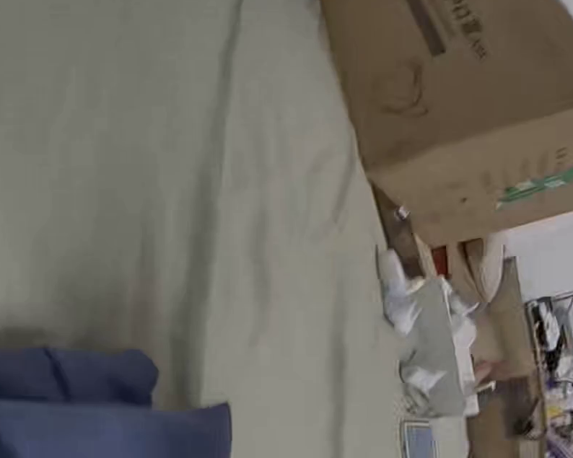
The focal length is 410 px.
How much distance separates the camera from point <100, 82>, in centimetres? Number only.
25.1
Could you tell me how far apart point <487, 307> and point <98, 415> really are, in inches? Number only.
66.0
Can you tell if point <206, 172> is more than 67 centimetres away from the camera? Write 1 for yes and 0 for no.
0
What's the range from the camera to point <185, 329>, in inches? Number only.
9.8
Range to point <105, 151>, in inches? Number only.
9.4
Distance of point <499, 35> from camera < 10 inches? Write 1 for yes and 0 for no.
0
